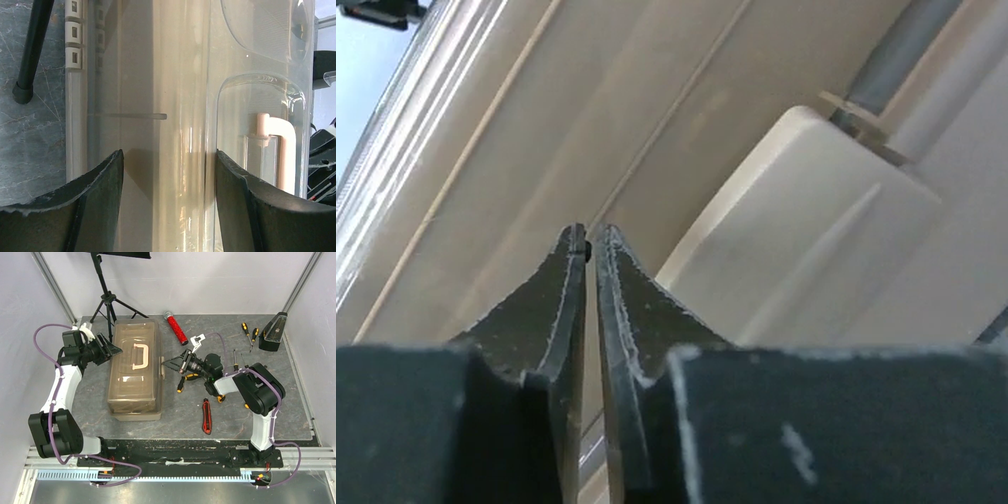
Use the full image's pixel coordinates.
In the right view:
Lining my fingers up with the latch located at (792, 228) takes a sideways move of 5.0 cm to the right.
